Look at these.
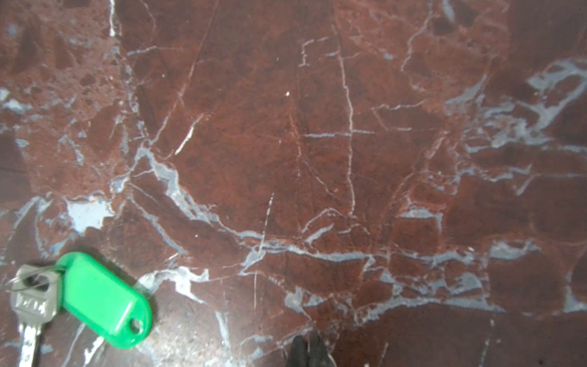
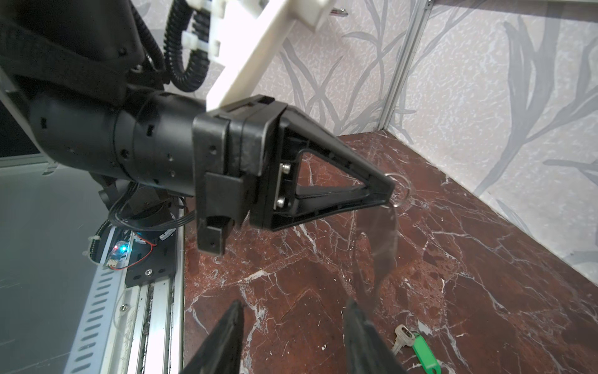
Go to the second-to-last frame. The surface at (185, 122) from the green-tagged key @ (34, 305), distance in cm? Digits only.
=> 9.6
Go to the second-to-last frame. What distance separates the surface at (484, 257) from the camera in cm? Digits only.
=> 9.6
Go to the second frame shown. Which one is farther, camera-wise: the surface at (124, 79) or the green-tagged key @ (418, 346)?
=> green-tagged key @ (418, 346)
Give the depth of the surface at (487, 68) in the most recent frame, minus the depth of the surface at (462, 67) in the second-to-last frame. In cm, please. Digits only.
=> 41.7
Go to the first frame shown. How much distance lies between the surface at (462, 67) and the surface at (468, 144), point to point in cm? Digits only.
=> 3.1
